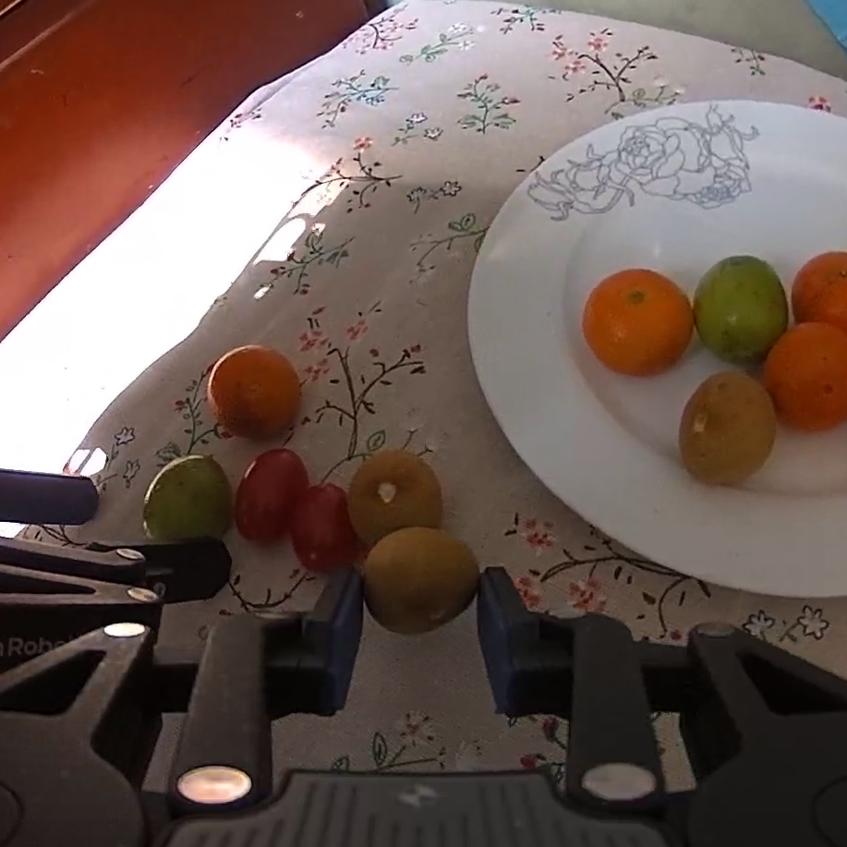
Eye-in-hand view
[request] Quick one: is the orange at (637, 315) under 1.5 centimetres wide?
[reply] no
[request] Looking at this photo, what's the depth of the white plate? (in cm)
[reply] 24.0
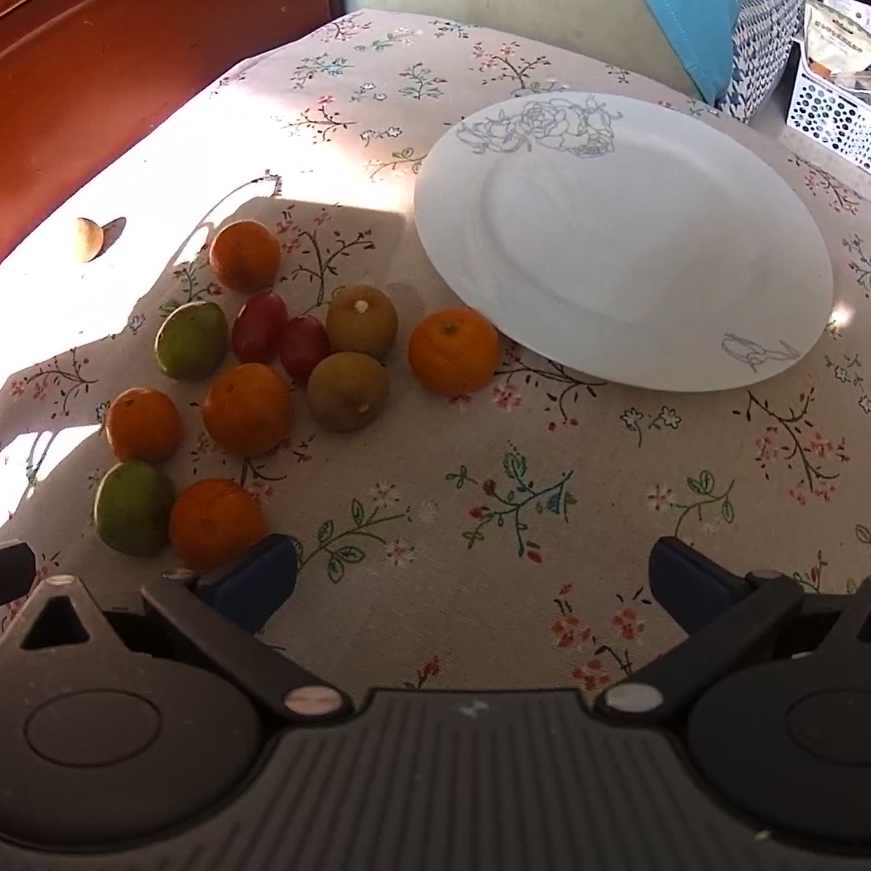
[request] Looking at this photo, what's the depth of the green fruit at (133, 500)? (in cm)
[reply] 15.2
